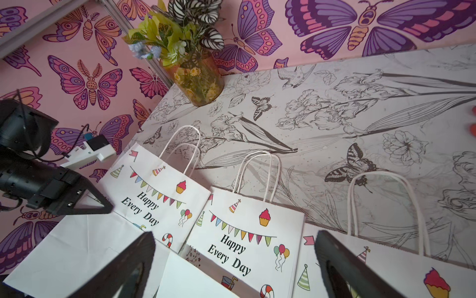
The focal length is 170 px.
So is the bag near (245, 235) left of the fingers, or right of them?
Right
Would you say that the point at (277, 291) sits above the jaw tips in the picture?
No
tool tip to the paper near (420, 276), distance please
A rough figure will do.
26 cm
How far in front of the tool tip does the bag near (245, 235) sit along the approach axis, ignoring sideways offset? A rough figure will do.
14 cm
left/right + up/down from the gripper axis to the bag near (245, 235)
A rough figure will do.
Right: 2 cm and down: 18 cm
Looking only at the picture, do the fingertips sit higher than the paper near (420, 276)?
Yes
